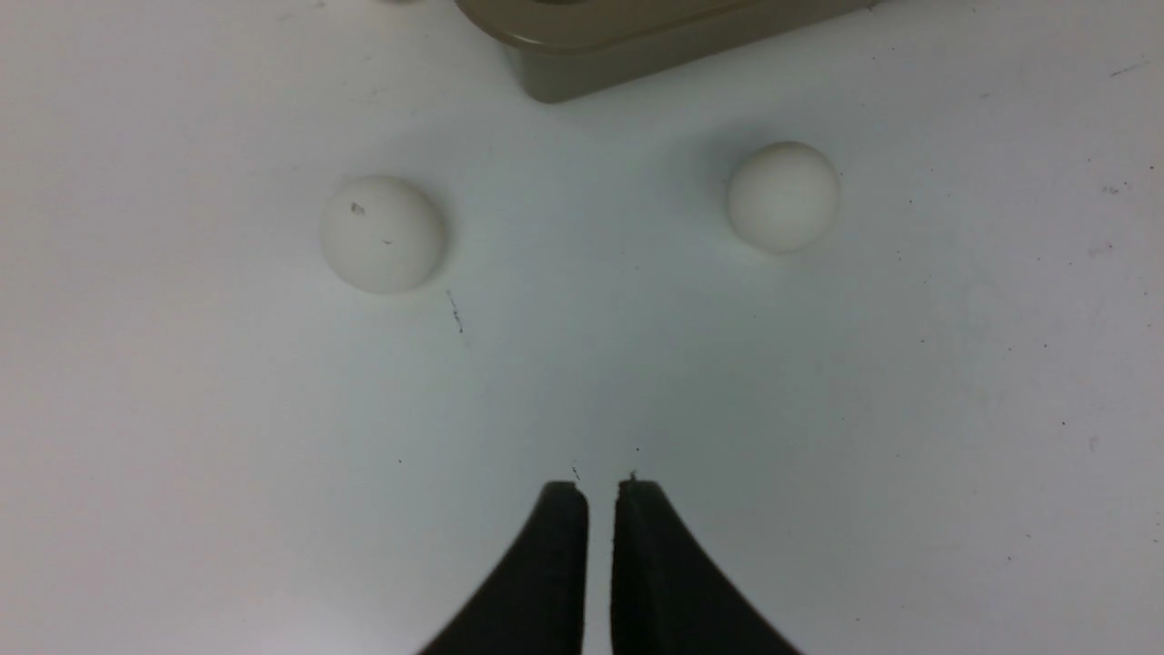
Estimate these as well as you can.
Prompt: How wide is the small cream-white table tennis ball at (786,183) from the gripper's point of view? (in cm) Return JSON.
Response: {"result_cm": 4}

